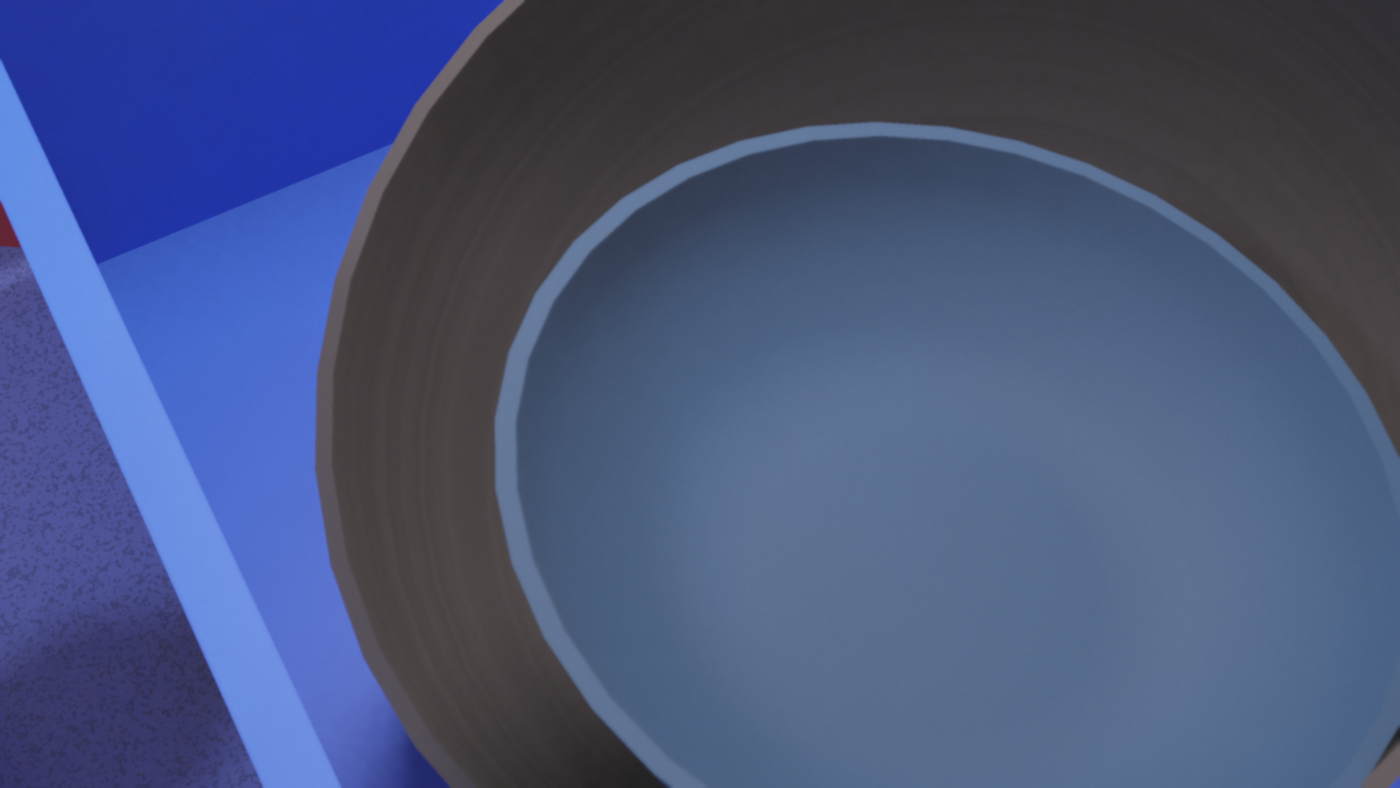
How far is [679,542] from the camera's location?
0.339m

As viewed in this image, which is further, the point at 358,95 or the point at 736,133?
the point at 358,95

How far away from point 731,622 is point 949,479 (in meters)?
0.047

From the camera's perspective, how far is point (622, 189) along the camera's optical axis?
413 mm

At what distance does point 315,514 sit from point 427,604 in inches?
6.73

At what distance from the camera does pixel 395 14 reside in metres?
0.555

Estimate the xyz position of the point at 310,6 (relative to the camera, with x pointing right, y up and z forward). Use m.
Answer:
(-0.096, 0.095, 0.539)

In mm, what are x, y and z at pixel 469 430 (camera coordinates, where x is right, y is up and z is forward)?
(-41, -7, 394)

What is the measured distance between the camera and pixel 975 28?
1.333 feet

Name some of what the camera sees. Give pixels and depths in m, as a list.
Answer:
- bowl (947,481): 0.355 m

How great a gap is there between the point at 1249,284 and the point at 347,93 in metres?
0.286

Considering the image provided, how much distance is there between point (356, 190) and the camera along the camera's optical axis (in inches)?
23.02

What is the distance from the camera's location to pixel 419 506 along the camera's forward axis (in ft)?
1.242

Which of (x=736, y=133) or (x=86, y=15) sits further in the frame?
(x=86, y=15)

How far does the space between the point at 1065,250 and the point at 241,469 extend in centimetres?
24.8

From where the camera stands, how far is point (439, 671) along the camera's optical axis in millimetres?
359

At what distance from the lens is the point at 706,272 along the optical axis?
356 millimetres

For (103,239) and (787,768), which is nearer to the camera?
(787,768)
